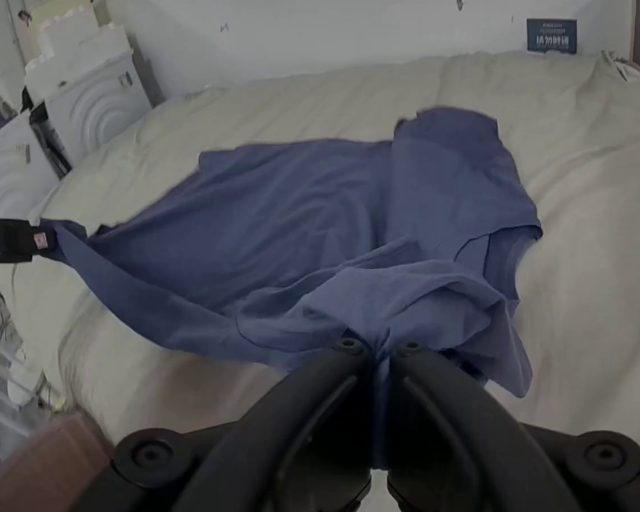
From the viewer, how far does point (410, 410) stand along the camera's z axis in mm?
78

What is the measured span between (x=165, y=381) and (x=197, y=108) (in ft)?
3.383

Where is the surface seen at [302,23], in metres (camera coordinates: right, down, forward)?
(-0.101, -0.850, 0.980)

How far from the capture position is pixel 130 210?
2.075 feet

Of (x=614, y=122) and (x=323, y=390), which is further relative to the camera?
(x=614, y=122)

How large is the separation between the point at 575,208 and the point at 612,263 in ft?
0.283

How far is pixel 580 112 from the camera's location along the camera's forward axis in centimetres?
39.4

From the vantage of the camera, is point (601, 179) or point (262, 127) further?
point (262, 127)

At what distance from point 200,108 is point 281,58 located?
0.390 meters

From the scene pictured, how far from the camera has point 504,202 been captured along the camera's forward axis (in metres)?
0.306

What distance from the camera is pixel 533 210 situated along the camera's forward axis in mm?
294

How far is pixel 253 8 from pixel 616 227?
1.361m

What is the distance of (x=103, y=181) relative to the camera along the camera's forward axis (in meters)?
0.827

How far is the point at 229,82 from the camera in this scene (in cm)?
131.1

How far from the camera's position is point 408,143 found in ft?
1.315

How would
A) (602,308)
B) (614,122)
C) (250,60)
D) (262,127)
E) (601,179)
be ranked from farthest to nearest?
1. (250,60)
2. (262,127)
3. (614,122)
4. (601,179)
5. (602,308)

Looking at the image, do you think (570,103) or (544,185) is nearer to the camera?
(544,185)

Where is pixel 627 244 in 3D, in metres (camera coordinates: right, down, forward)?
(0.322, 0.007, 0.233)

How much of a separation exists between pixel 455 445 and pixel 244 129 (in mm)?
817

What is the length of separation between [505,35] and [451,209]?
34.89 inches

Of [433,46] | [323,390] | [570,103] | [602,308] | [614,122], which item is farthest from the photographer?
[433,46]

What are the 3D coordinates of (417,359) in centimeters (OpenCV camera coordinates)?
(2.6, 2.9, 8.4)

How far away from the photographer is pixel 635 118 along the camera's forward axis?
325 millimetres
